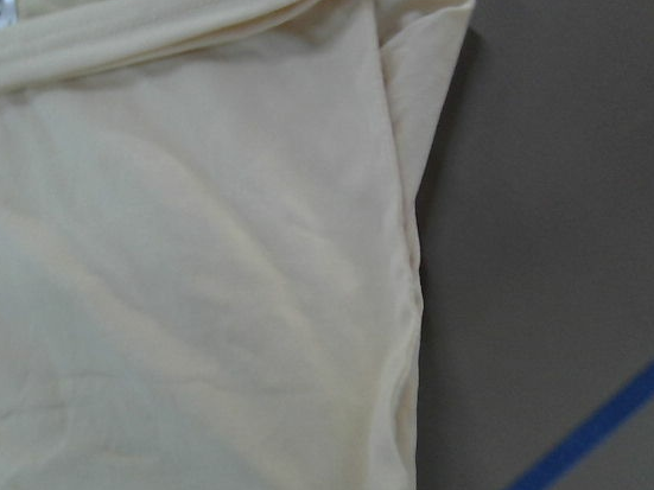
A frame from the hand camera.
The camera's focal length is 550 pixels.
<question>please estimate depth for the spot at [304, 7]
Report lengths in centimetres. Return JSON.</question>
<answer>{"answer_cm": 23.0}</answer>
<question>Tell me how far into the scene the spot at [342, 433] sits, measured from the camera. Report lengths in centimetres. Return JSON.</question>
<answer>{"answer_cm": 20.6}</answer>
<question>60 cm: is the spot at [310, 119] farther than that from the camera? Return JSON.</question>
<answer>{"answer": false}</answer>
<question>Find the real distance, not the image one, between the spot at [342, 433] and the spot at [539, 110]. Report lengths in centimetres. Return JSON.</question>
<answer>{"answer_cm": 14.9}</answer>
<question>please estimate depth for the spot at [69, 284]
Report lengths in centimetres. Return JSON.</question>
<answer>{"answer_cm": 23.3}</answer>
